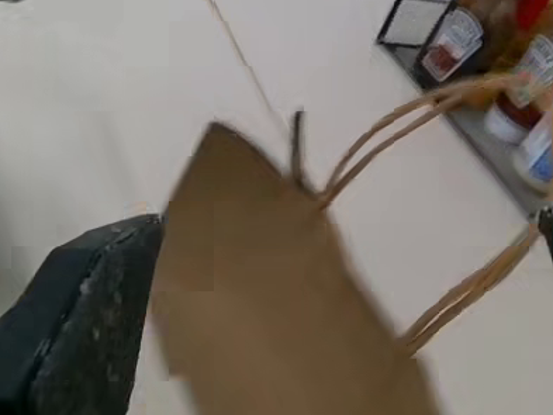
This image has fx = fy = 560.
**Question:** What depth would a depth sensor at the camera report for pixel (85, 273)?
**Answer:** Around 7 cm.

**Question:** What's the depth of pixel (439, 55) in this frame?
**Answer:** It's 58 cm away.

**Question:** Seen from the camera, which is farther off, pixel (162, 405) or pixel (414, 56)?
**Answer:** Pixel (414, 56) is the farther one.

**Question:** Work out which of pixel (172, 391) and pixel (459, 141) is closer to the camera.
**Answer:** It's pixel (172, 391).

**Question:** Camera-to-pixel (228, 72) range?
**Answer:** Roughly 51 cm from the viewpoint.

